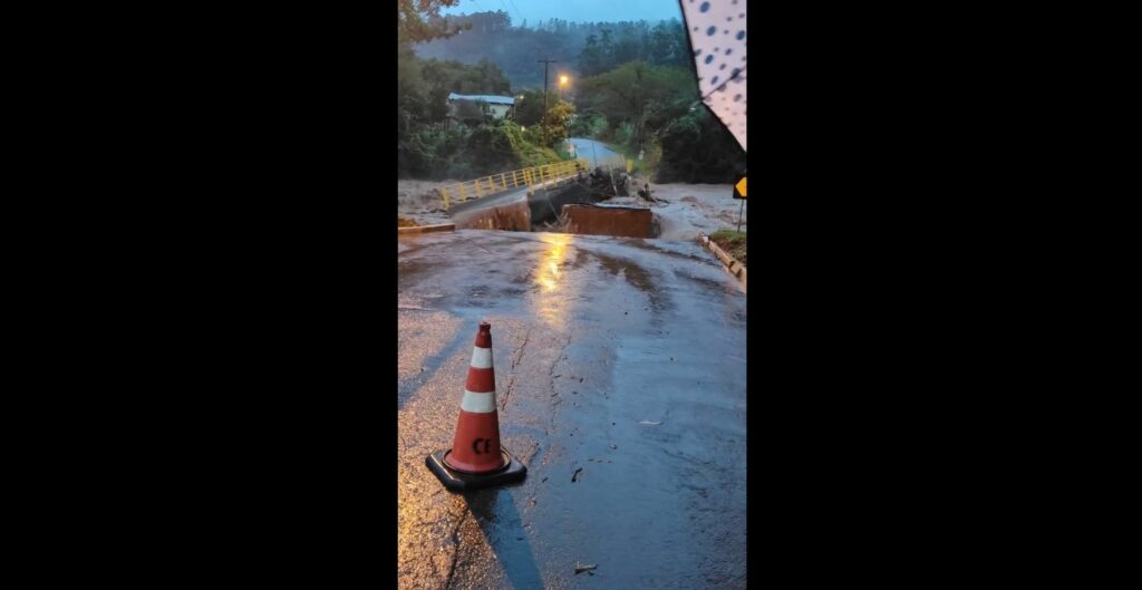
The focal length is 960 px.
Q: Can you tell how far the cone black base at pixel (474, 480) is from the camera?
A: 418.1 centimeters
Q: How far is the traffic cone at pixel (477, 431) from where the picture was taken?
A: 422.6 centimeters
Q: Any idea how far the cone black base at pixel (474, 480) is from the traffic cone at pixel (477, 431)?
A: 21.3 centimeters
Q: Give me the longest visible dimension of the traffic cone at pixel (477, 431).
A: 73.7 centimeters
